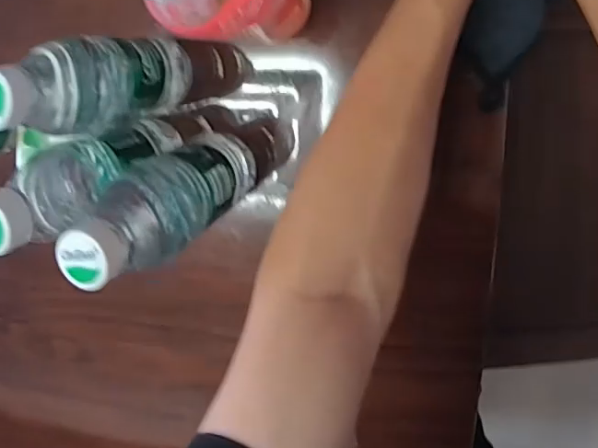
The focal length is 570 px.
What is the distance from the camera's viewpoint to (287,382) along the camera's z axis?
9.76 inches

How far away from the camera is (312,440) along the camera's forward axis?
0.781 ft

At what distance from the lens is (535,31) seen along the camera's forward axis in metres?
0.402

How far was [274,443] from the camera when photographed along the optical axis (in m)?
0.234

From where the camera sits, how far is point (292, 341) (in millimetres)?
257

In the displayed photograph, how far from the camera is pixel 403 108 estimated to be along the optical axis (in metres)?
0.308
